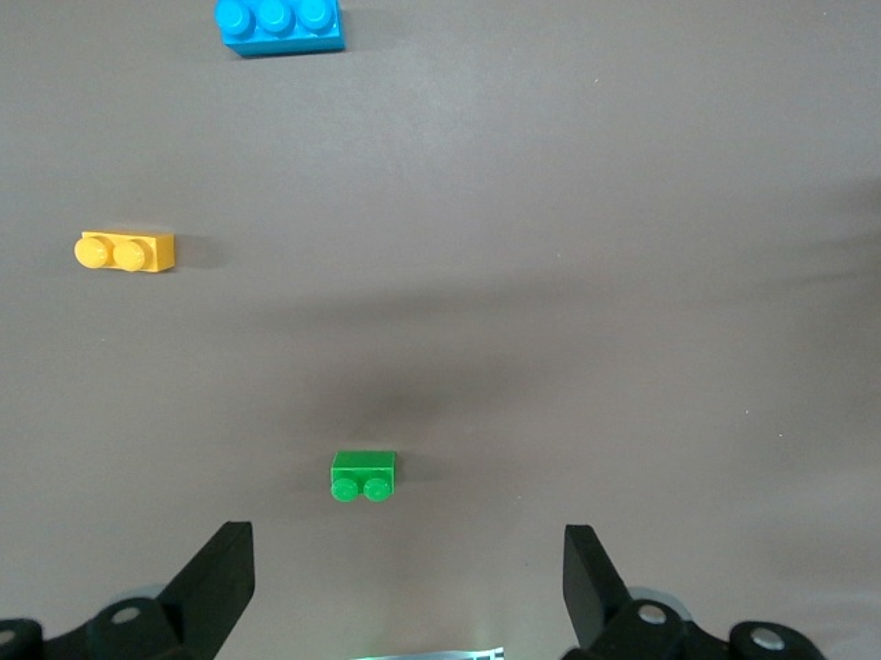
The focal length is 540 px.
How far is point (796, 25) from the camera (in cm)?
48.1
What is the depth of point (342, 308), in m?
0.529
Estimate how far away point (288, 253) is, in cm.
51.2
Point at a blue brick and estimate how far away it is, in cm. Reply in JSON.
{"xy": [281, 24], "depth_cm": 41.3}
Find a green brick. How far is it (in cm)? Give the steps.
Position in the image: (364, 475)
Edges: (331, 476), (395, 476)
Apparent span = 395 - 331 = 64 px
Actual span: about 6.5 cm
Distance = focal length * actual span / apparent span = 540 * 6.5 / 64 = 54.8 cm
